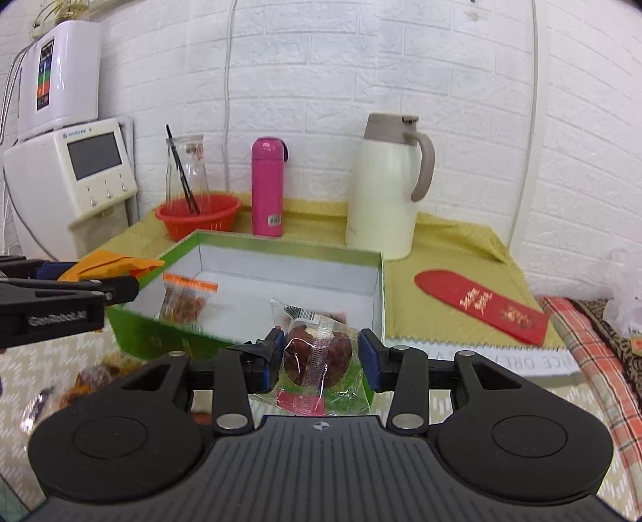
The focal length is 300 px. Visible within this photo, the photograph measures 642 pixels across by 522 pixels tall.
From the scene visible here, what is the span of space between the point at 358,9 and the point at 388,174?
36.8cm

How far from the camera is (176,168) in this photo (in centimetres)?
51.2

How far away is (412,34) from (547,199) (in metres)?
0.47

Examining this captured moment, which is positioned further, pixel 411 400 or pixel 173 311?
pixel 173 311

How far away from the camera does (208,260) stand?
44.4 centimetres

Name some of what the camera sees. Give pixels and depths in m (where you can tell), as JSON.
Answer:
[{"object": "orange strip", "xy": [185, 299], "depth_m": 0.310}, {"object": "clear-wrapped dark red snack", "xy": [317, 353]}, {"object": "red envelope", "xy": [482, 307], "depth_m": 0.398}]

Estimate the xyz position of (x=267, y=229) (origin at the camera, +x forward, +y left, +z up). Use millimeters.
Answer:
(587, 110, 62)

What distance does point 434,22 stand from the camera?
0.43 meters

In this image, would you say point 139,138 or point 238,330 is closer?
point 238,330

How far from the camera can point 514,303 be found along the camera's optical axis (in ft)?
1.34

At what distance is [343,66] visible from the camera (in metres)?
0.51

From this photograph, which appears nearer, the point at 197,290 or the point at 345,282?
the point at 197,290

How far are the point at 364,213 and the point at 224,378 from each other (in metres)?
0.47

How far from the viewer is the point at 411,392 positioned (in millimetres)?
68

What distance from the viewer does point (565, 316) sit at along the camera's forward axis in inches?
19.82

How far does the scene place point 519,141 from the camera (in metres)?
0.50

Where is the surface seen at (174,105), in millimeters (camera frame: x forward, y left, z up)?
(587, 354, 372)

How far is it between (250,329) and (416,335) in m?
0.20
